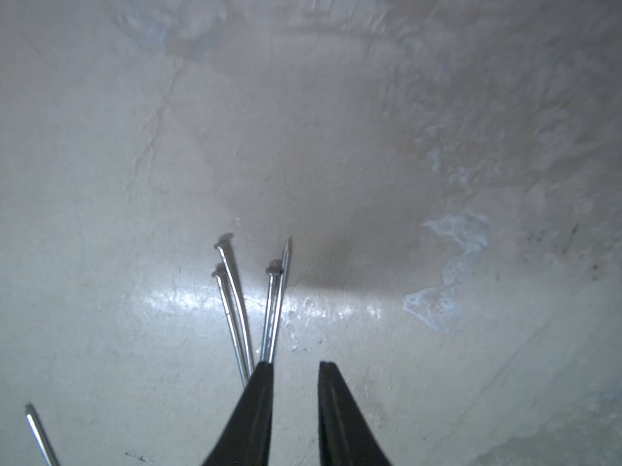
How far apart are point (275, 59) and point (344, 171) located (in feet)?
0.172

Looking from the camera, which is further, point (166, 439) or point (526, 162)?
point (166, 439)

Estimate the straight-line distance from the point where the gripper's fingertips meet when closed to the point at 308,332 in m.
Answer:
0.043

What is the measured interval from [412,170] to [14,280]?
0.203 metres

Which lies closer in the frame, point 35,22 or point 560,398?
point 35,22

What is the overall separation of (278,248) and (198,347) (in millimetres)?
68

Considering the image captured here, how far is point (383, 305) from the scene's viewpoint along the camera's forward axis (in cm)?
13.6

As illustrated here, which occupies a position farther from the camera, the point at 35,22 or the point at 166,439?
the point at 166,439

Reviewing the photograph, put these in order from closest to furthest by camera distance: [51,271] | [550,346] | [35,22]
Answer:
[35,22] < [51,271] < [550,346]

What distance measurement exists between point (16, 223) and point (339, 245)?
0.157 meters

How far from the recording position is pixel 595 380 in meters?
0.153

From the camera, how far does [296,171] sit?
119 mm

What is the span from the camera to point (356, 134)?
0.116 metres

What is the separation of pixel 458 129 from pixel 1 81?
0.198 meters

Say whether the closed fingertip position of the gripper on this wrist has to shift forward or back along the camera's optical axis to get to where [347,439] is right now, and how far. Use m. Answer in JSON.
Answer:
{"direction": "back", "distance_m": 0.032}

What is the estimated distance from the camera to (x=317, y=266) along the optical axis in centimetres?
13.0

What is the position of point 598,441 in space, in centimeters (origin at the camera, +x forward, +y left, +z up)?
(16.3, -16.5, -11.2)

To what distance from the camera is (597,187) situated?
127 millimetres

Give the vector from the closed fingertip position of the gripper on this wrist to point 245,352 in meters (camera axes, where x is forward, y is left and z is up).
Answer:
(0.044, 0.030, -0.010)

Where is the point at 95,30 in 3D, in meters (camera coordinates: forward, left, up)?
(0.101, 0.089, 0.078)

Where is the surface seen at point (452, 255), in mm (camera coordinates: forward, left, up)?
(132, -68, -10)

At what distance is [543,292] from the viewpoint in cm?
13.8

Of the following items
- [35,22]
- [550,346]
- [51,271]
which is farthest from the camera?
[550,346]

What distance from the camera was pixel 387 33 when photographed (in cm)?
10.8

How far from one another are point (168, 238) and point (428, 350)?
14.4cm

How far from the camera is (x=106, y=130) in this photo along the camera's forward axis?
0.110 meters

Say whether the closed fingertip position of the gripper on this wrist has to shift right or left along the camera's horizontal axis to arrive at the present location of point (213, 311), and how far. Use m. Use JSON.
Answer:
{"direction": "left", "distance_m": 0.046}
